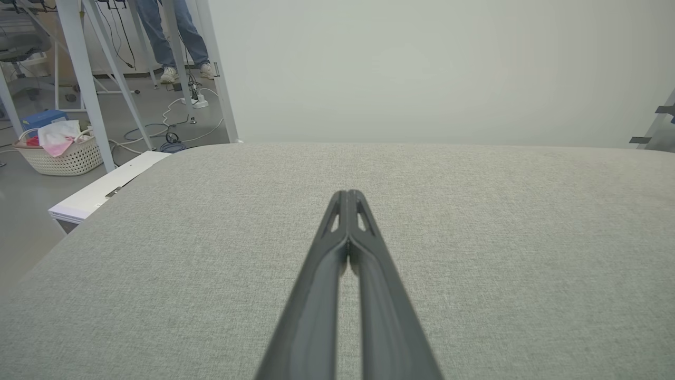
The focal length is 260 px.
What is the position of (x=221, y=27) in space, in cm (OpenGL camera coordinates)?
(-27.7, 36.0, -60.1)

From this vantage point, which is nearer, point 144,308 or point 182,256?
point 144,308

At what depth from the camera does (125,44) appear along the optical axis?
88.24 inches

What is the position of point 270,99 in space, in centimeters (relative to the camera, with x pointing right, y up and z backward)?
(-18.2, 21.6, -69.4)

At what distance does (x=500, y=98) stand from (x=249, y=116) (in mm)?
675

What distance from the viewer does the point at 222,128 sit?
1.500 m

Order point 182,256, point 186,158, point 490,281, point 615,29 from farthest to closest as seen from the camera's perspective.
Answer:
point 615,29 → point 186,158 → point 182,256 → point 490,281

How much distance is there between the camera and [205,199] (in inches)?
13.20

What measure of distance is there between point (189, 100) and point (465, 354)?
1.835 m

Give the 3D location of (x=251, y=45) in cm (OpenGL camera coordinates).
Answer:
(-21.0, 32.5, -61.9)

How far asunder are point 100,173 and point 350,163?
1269mm

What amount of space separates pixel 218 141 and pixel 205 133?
0.155 m

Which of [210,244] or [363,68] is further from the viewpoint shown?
[363,68]

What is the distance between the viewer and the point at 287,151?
0.450m

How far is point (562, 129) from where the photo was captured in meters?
0.693

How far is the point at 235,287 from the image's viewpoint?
9.08 inches

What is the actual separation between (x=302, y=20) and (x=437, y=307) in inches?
24.43

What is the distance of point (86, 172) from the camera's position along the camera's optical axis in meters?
1.098

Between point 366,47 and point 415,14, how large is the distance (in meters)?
0.125

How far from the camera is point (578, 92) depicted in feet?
2.086

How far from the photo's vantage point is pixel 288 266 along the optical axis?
245mm

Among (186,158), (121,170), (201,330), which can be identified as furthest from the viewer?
(121,170)
